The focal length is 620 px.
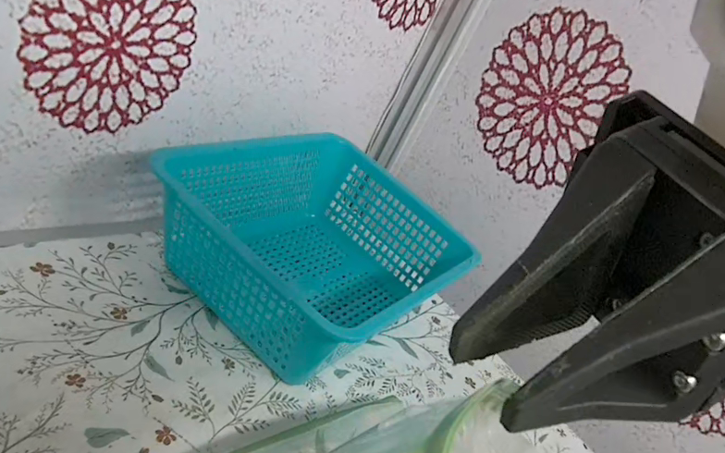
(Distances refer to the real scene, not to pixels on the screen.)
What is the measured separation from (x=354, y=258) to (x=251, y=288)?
12.14 inches

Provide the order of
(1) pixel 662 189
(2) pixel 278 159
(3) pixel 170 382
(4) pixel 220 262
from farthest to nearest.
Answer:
(2) pixel 278 159
(4) pixel 220 262
(3) pixel 170 382
(1) pixel 662 189

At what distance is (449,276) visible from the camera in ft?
2.287

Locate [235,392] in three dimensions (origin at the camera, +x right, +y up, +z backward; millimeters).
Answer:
(-115, -141, -546)

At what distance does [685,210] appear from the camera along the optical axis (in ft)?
0.590

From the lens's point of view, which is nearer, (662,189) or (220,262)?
(662,189)

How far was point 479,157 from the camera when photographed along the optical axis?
91.7cm

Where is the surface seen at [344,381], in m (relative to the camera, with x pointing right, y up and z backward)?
(-0.020, -0.151, -0.622)

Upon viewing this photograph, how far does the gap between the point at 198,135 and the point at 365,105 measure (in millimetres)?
262

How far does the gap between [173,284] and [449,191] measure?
1.530 feet

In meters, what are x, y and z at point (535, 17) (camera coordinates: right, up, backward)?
(0.226, 0.249, -0.852)

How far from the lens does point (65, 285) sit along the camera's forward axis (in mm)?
558

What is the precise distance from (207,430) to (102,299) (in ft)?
0.516

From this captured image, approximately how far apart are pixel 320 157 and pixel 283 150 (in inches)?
3.09

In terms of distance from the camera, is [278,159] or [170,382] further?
[278,159]

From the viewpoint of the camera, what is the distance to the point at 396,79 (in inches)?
35.03

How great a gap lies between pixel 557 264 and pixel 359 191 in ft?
2.315

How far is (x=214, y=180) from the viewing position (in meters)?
0.683

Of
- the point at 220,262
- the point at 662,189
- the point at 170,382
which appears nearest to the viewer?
the point at 662,189

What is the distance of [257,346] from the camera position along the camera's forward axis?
0.585 meters

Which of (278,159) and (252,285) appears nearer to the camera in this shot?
(252,285)

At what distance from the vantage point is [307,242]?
0.826 metres

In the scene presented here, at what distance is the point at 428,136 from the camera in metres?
0.961
